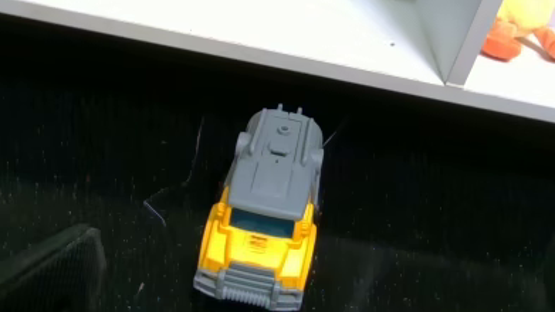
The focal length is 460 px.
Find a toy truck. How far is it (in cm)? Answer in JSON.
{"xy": [259, 230], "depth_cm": 23.1}
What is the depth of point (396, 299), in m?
0.275
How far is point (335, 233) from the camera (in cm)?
31.0
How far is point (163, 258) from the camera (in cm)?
26.8
